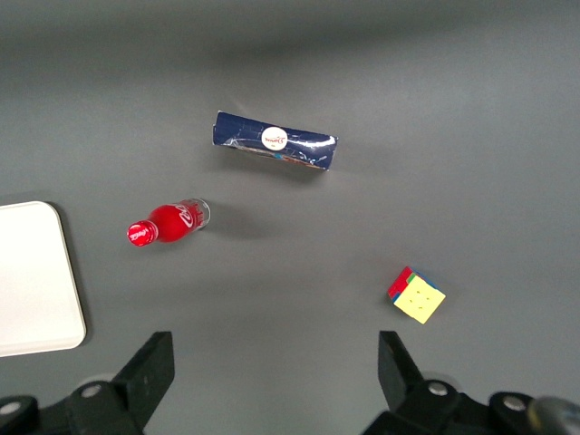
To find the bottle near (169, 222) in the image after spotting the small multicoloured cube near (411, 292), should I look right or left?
left
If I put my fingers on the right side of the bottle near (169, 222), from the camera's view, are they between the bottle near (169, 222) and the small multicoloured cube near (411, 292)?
yes
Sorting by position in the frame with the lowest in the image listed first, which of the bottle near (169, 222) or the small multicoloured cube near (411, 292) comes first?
the small multicoloured cube
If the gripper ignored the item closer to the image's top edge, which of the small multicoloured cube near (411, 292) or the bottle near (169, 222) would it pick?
the small multicoloured cube
